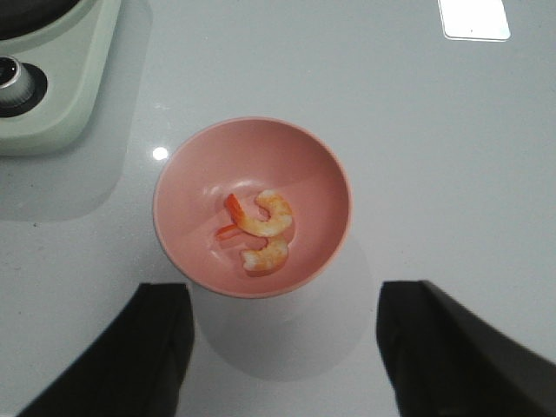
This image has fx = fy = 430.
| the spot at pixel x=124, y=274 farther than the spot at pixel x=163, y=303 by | 23 cm |
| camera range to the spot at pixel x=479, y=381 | 8 cm |
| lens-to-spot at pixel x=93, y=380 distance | 8 cm |
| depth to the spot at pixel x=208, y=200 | 34 cm |
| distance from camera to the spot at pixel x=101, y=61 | 36 cm |
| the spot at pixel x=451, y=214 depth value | 35 cm |
